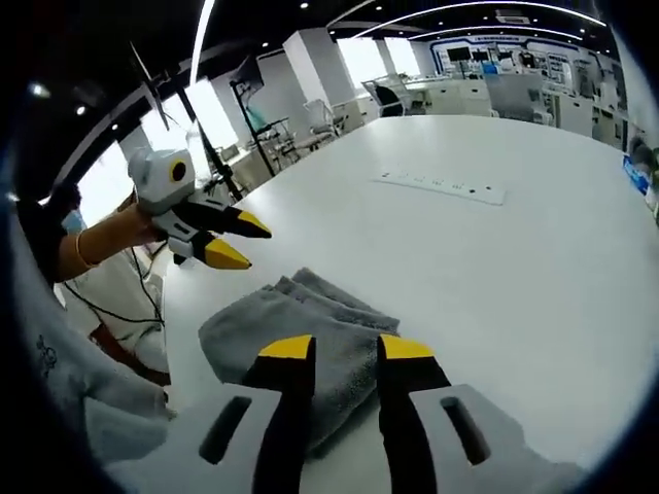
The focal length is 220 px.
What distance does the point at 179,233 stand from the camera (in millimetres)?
191

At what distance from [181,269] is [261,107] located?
15.306 ft

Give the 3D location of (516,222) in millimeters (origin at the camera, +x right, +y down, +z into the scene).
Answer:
(251, -24, 237)

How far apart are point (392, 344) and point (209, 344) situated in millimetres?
207

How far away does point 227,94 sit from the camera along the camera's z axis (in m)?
3.49

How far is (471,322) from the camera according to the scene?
0.581 feet

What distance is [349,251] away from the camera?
0.32 metres

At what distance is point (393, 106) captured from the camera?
6.759 feet

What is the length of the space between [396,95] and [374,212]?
253.9cm

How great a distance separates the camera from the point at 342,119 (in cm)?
347.3

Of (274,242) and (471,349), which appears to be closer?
(471,349)

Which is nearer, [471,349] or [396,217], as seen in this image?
[471,349]

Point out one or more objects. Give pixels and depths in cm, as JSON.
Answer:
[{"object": "strip", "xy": [441, 186], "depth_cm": 36.3}]

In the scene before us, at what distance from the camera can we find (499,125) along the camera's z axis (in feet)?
1.71

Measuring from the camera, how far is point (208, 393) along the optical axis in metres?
0.20

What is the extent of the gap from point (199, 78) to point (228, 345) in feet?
17.62

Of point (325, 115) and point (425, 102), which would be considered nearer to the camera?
point (425, 102)

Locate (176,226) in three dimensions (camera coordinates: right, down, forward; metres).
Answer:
(-0.185, -0.014, 0.194)
